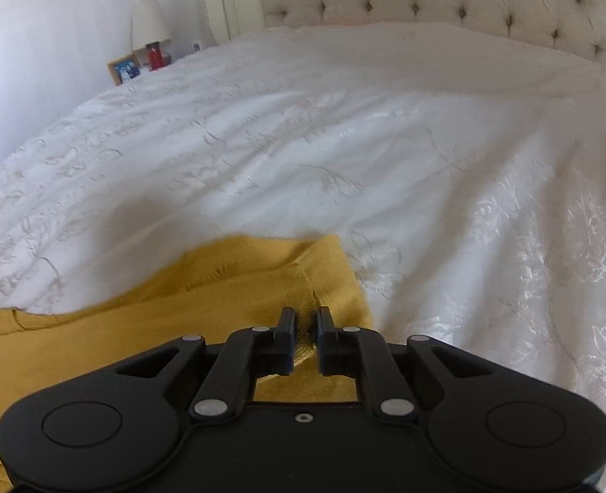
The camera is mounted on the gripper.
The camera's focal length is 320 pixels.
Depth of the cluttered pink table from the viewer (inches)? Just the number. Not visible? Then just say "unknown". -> unknown
How much distance separates the camera from the spot at [41, 279] (inches)? Just the number. -> 8.9
Report the depth difference of the lamp located at [149, 23] with respect to the spot at [215, 327]. Report lengths in inches. Just the number. Not visible? Then just say "unknown". -> 33.5
depth from camera for the spot at [174, 50]
Report lengths in inches. Just the number. -> 48.9
Locate the tufted headboard and estimate the distance from the camera (inches). Not visible? Then just say "unknown". -> [449, 2], 26.1 inches
